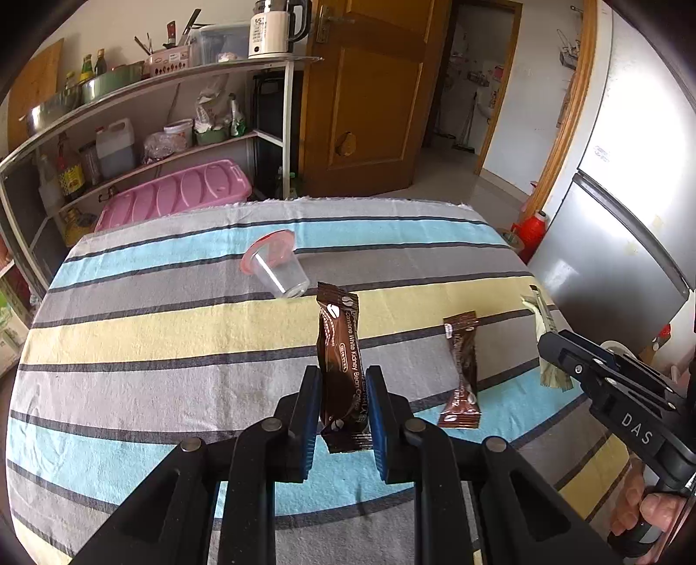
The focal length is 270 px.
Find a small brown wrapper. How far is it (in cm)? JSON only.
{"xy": [462, 413], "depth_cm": 14.0}
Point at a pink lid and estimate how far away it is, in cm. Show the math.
Position in the image: (279, 242)
Endpoints: (260, 237), (274, 265)
Span in the image = √((274 − 260)² + (265 − 237)²) = 31 px
Physical span ≈ 2.2 cm
Distance = focal length × physical span / span in the image = 270 × 2.2 / 31 = 19.2 cm
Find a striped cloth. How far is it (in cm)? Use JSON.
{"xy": [153, 344], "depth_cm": 15.7}
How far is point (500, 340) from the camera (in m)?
0.196
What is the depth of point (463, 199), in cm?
162.0
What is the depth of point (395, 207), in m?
0.309
